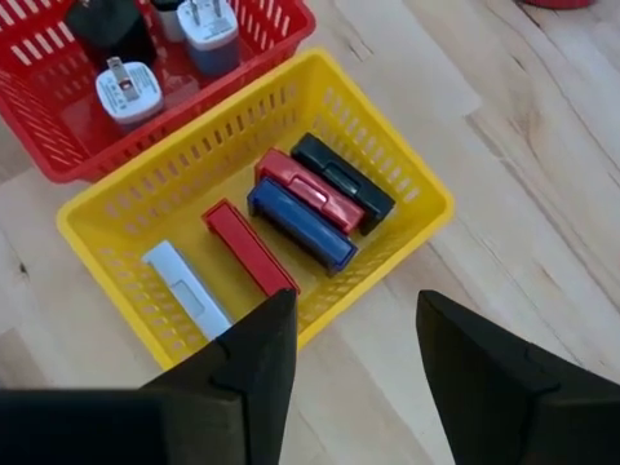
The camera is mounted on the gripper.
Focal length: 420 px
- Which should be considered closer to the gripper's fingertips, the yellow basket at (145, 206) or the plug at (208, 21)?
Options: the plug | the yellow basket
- the yellow basket
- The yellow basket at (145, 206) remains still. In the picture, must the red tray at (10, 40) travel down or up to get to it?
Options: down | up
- down
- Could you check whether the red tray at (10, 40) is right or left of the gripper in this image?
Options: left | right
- left
